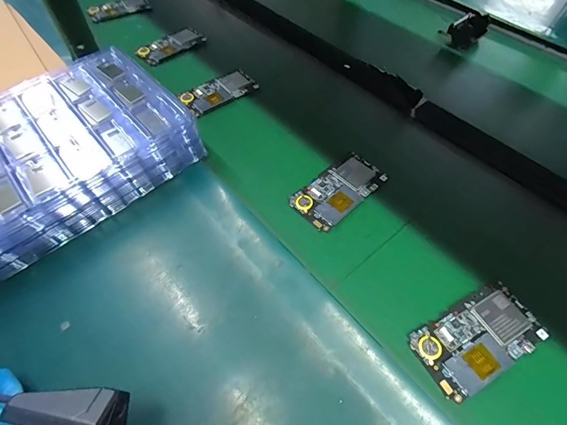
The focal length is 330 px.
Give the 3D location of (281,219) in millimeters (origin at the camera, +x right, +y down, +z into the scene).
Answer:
(-2, 9, 398)

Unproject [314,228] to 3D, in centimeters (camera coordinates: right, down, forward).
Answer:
(3.6, 1.9, 39.5)

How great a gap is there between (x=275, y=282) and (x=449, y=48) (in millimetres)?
573

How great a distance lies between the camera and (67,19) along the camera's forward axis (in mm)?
500

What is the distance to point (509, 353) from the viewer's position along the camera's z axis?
1.020ft

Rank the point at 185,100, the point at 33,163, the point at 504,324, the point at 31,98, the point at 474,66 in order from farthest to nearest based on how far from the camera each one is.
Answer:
the point at 474,66 → the point at 185,100 → the point at 31,98 → the point at 33,163 → the point at 504,324

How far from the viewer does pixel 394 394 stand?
287 millimetres

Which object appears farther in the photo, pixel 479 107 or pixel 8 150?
pixel 479 107

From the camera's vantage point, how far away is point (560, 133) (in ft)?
1.865

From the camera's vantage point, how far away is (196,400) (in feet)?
0.954

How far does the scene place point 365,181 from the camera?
1.400 feet

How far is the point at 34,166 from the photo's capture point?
1.191 feet

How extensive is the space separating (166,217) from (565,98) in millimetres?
681

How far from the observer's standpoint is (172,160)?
41.3cm

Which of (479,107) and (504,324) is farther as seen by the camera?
(479,107)

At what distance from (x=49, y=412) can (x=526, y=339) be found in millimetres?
393

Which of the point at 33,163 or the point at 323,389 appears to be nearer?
the point at 323,389

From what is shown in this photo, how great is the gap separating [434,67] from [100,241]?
0.635 meters

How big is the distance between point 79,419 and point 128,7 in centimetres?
75.8

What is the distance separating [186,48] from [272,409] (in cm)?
60.0

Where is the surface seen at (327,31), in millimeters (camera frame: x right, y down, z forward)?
(126, -524, 964)

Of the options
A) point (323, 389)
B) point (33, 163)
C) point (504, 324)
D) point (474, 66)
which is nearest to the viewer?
point (323, 389)

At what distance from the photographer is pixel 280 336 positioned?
12.54 inches
